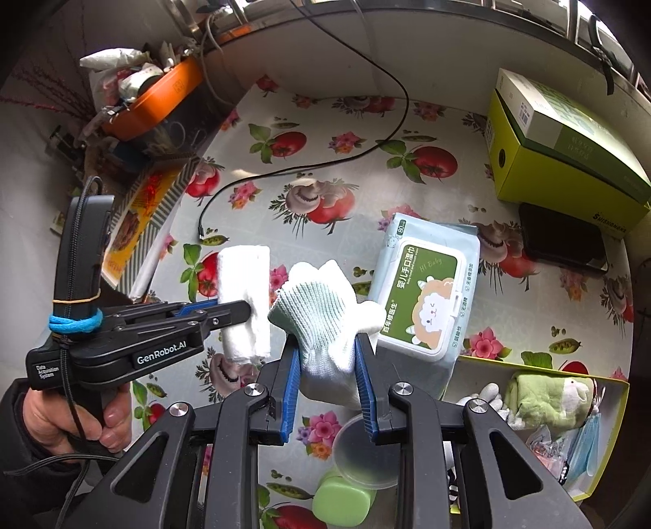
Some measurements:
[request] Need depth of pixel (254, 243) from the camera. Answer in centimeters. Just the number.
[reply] 33.1
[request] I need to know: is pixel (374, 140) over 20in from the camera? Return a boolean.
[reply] false
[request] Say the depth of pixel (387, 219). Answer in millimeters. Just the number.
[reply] 293
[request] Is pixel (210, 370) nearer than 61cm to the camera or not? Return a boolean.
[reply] true
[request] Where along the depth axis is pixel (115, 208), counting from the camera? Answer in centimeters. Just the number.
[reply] 48.2
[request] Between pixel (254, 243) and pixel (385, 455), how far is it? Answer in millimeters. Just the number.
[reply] 294
